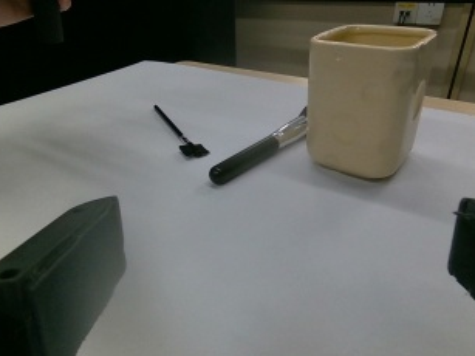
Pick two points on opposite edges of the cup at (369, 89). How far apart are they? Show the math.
True size ≈ 13.4 cm
Edge pixels: (365, 177), (373, 26)
Size in the image = √((373 − 365)² + (177 − 26)²) = 151 px
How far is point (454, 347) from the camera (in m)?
0.164
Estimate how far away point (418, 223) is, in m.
0.239
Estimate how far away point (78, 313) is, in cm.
6.9
